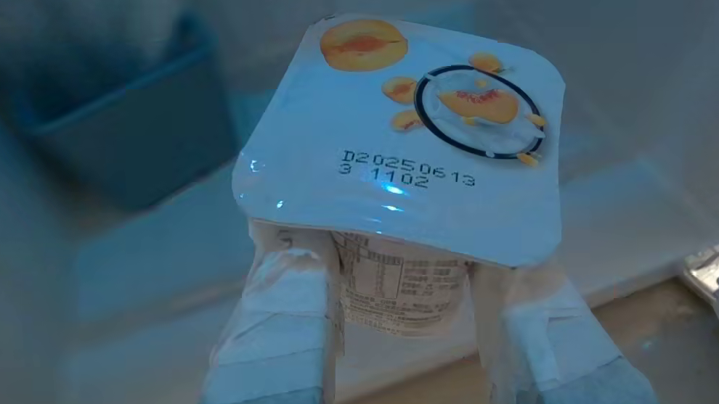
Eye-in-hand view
**Question:** Determine whether the spot at (179, 37) is positioned at a distance of less than 400 mm from the camera. Yes or no?
**Answer:** yes

**Question:** What distance is the spot at (59, 396) from the camera at, in millimeters? Just the number.
**Answer:** 203

**Question:** Guess how far the spot at (636, 260) is from the lens. I need it in millimeters. Just the number.
**Answer:** 218

**Question:** How far away from the viewer does the spot at (669, 390) sit, in millimeters? Just the number.
**Answer:** 234

**Question:** What's the depth of the spot at (212, 228) in this frame, in millimeters? Just the number.
**Answer:** 246

**Question:** I want to know how far the spot at (59, 396) is from the spot at (212, 228). I need it in millimeters. Just the number.
**Answer:** 99

**Question:** Can you tell how far the spot at (221, 277) is from the camera, in millimeters? Just the number.
**Answer:** 229

